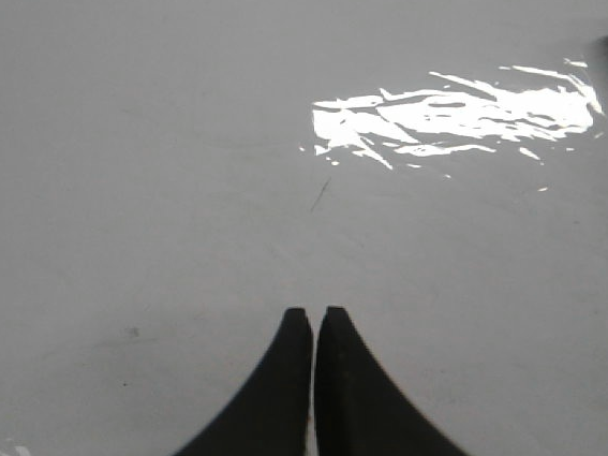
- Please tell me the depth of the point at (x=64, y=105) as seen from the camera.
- 0.224 metres from the camera.
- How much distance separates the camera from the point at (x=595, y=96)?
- Estimated at 0.226 metres.
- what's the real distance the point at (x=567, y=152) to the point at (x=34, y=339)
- roughly 0.219 metres
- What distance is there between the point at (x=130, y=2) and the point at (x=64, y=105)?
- Just about 0.058 metres.
